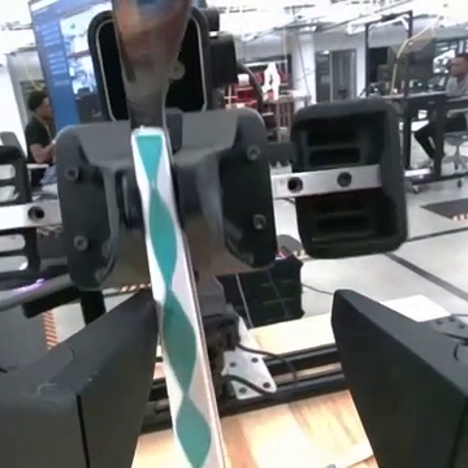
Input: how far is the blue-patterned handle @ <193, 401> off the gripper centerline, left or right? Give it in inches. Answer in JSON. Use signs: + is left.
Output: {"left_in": 0.6}
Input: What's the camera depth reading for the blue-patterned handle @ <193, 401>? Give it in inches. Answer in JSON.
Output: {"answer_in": 4.4}
